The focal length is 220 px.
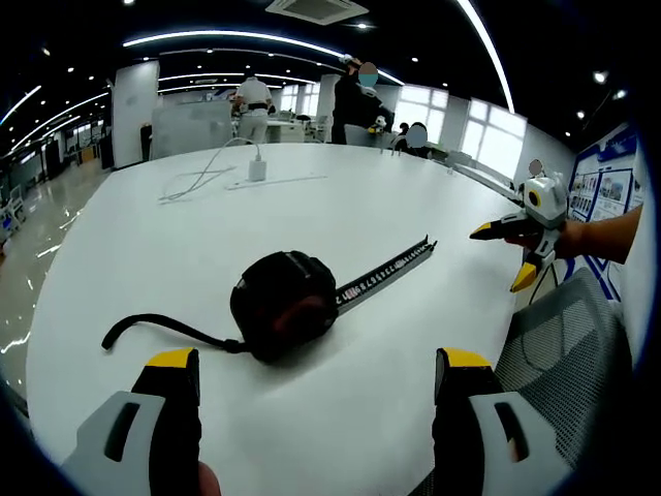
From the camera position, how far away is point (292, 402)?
144 mm

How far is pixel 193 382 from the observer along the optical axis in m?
0.06

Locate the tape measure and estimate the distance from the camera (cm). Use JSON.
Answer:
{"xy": [286, 303], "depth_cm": 13.8}

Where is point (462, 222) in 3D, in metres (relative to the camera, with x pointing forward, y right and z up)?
(0.532, 0.390, 0.080)

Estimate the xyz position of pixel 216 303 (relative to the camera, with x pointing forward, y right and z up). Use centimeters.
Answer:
(21.3, -11.8, -5.7)

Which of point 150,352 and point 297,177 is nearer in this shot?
point 150,352

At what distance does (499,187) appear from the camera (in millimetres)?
2045

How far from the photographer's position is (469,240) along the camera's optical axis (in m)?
0.44

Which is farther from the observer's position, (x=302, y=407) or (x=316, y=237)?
(x=316, y=237)

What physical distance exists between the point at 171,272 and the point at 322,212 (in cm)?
29.2

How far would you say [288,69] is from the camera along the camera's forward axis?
460.5 cm

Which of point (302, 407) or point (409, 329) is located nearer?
point (302, 407)

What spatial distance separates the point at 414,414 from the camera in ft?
0.46

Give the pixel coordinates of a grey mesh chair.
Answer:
[573,350]

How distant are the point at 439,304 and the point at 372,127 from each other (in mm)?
1506

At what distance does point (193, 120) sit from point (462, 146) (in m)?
5.49

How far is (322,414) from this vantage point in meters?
0.14

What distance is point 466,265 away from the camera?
35.1 centimetres

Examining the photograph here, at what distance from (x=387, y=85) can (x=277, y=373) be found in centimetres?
710.9
